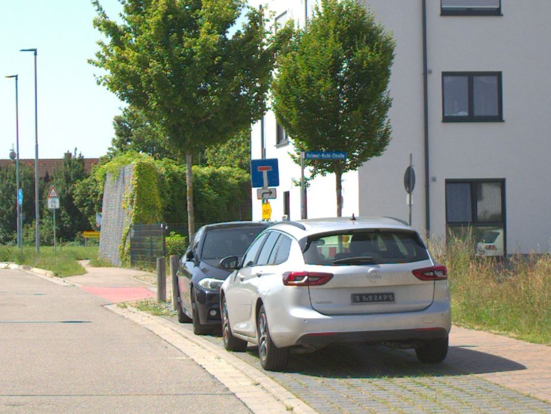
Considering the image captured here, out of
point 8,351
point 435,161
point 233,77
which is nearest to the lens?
point 8,351

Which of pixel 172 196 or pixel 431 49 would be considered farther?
pixel 172 196

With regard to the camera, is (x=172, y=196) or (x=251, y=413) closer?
(x=251, y=413)

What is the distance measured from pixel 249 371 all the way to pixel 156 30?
13.2 metres

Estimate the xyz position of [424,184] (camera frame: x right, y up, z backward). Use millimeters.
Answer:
(3956, 595, -47442)

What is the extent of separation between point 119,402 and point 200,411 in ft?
3.05

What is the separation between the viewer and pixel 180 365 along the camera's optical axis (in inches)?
746

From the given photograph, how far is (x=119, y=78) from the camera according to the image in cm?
3029

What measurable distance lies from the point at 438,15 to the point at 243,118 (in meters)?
18.0

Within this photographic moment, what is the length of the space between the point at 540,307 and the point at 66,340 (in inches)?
240

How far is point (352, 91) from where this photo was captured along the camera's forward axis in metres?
37.2

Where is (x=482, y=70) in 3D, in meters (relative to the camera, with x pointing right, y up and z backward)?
(5.53, 3.61, -47.85)

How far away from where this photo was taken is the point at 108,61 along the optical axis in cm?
3030

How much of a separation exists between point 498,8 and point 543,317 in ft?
88.0

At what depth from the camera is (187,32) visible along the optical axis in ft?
98.8

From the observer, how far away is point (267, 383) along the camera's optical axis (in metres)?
16.8

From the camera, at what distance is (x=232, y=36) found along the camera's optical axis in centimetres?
2927

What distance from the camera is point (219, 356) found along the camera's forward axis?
20094mm

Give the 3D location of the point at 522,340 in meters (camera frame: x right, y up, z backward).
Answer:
(2.84, -1.53, -20.54)

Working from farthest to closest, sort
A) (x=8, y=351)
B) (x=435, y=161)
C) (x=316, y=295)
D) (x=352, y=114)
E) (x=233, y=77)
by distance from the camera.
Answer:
(x=435, y=161) → (x=352, y=114) → (x=233, y=77) → (x=8, y=351) → (x=316, y=295)

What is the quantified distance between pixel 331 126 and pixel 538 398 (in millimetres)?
23421

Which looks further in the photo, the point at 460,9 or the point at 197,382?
the point at 460,9

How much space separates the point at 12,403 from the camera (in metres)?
14.8
